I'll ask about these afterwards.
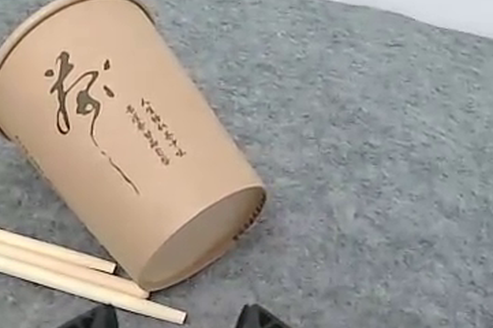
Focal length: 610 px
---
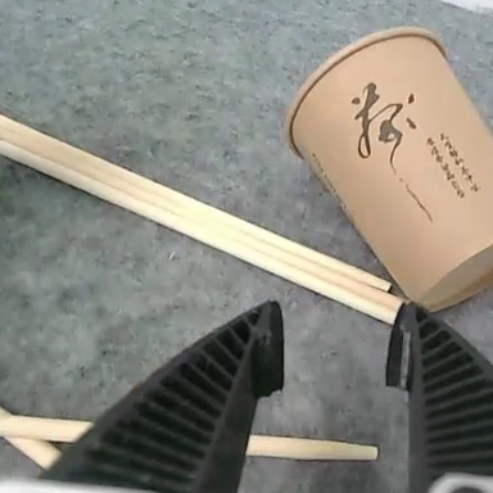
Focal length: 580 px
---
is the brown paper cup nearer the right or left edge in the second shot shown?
Right
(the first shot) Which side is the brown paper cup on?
Left
